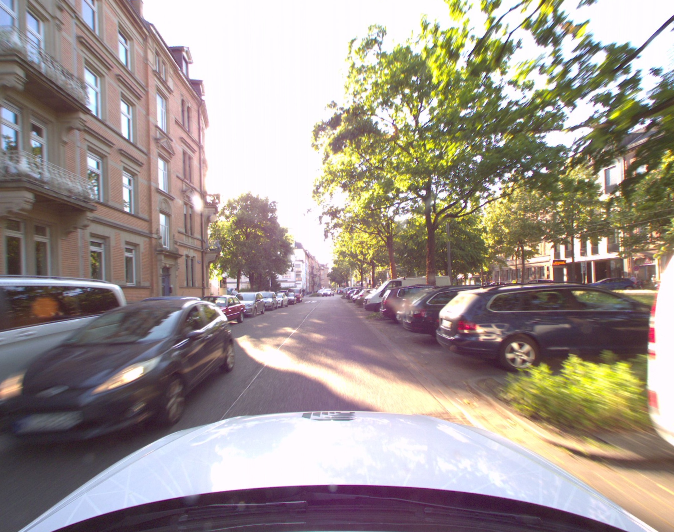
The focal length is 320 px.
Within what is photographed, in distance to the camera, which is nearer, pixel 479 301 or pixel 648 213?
pixel 479 301

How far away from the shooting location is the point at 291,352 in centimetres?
769

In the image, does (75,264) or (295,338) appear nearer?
(295,338)

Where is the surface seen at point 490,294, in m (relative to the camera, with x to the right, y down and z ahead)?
(2.74, 0.53, 5.92)

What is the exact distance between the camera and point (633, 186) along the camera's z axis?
447 inches

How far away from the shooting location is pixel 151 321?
18.2ft

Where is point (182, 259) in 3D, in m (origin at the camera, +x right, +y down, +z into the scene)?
(-10.43, -0.35, 21.43)

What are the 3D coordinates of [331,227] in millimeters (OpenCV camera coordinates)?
(-530, -3089, 26957)

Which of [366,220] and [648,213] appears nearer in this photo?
[366,220]

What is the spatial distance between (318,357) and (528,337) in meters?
4.10

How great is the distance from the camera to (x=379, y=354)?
295 inches

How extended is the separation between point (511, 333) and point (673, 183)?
1161 cm

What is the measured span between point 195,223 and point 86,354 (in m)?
21.9

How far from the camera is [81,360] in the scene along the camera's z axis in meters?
3.40

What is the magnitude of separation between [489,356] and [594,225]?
38152 mm

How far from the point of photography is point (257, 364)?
6.53 m

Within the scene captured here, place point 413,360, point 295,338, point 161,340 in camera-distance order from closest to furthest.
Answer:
point 161,340, point 413,360, point 295,338

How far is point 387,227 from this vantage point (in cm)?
2686

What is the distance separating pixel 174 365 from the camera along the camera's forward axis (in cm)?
382

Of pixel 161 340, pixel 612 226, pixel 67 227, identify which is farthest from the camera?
pixel 612 226

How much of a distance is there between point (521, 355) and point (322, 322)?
9.90 meters

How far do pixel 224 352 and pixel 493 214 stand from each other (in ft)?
134

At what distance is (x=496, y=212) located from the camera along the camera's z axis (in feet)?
132
